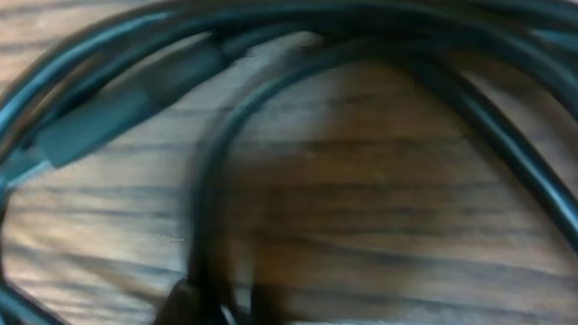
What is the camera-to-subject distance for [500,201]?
0.085m

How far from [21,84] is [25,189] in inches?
0.98

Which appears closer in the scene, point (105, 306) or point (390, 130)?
point (390, 130)

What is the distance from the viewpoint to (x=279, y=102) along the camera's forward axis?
0.272ft

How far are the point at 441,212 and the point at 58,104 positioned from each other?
0.248ft

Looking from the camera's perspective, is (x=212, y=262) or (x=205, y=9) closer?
(x=205, y=9)

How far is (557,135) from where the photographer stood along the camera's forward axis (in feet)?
0.261

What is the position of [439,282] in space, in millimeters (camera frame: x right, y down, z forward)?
(28, 23, 92)

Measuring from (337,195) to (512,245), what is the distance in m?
0.032

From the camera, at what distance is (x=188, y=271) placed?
3.86 inches

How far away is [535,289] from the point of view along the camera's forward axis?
90 mm

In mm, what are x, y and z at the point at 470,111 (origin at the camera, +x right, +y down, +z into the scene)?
(29, -9, 78)

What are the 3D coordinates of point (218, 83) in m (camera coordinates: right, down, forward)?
(-0.013, -0.015, 0.083)

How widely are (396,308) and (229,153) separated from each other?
0.149 ft

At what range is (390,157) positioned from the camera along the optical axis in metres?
0.084

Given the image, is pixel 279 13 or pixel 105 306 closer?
pixel 279 13

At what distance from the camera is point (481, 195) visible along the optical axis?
3.33 inches

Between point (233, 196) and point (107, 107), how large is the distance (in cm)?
3.0

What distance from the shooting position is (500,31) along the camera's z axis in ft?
0.234

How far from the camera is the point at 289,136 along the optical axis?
0.085 m
